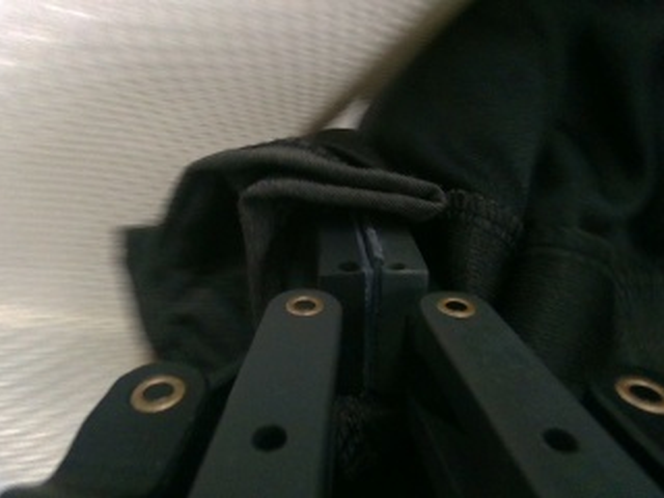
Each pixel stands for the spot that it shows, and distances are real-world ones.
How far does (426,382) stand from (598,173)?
0.472 ft

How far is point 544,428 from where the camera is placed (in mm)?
52

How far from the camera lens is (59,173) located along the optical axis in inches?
6.96

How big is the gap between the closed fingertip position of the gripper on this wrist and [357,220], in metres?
0.009

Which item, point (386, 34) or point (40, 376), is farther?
point (386, 34)

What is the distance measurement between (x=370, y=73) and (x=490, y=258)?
0.364 feet

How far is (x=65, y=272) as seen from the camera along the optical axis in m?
0.16

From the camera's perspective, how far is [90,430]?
0.177 ft

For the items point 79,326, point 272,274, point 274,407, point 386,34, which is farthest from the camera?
point 386,34

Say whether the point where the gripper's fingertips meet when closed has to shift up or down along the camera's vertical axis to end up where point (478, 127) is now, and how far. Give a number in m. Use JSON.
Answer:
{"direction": "up", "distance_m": 0.042}

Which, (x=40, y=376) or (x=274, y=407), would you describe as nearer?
(x=274, y=407)

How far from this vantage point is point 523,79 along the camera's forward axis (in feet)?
0.52

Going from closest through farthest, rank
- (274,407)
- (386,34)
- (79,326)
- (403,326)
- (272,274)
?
1. (274,407)
2. (403,326)
3. (272,274)
4. (79,326)
5. (386,34)

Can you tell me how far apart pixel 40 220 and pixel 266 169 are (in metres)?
0.10

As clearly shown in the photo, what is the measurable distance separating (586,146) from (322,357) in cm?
16.2

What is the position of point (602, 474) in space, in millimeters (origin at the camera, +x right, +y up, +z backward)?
(28, -23, -46)

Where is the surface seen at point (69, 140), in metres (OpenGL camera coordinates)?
(-0.109, 0.045, -0.184)

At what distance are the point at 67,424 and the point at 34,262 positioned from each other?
0.06m

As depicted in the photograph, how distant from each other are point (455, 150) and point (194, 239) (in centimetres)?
8.8

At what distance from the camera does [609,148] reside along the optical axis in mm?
180

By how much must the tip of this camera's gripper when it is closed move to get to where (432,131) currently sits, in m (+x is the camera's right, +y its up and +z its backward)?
(0.026, 0.041, -0.039)

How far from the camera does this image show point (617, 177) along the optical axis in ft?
0.59

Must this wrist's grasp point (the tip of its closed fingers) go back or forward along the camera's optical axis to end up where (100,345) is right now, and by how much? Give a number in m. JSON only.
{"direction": "forward", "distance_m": 0.038}

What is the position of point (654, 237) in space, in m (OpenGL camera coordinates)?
(0.128, 0.004, -0.179)

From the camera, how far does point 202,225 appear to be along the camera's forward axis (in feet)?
0.46

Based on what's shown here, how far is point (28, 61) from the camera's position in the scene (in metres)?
0.19

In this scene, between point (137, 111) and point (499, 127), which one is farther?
point (137, 111)
